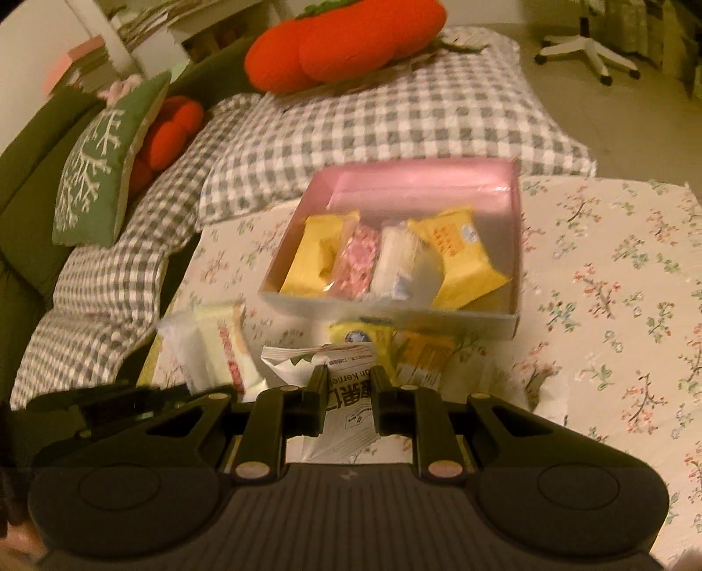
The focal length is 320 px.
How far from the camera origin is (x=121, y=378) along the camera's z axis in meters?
0.37

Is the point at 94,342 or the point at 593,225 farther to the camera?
the point at 94,342

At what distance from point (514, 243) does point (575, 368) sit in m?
0.14

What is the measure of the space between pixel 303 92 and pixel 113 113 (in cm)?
41.2

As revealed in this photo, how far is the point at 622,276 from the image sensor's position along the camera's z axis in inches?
9.45

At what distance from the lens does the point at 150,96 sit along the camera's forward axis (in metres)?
0.48

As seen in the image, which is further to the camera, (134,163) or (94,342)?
(134,163)

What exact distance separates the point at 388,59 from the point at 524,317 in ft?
1.29

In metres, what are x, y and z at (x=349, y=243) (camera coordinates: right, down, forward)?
(0.002, -0.054, 0.321)

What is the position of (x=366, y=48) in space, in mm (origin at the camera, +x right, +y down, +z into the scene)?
(25, -345, 355)

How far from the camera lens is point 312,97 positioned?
473 millimetres

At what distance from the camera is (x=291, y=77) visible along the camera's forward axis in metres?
0.41

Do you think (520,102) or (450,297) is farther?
(520,102)

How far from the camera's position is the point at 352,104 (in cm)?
41.9

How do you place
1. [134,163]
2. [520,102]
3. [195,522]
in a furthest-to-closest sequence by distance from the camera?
1. [134,163]
2. [520,102]
3. [195,522]

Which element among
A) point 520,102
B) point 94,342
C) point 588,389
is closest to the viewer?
point 588,389

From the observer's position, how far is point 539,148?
31.9 cm

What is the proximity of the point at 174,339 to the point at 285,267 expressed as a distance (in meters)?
0.19

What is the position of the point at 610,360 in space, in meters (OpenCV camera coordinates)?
(0.228, 0.054, 0.212)

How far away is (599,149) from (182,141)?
3.842 ft

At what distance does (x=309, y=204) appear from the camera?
0.40 metres

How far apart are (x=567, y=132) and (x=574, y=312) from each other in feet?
3.10

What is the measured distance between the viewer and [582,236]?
0.28 m
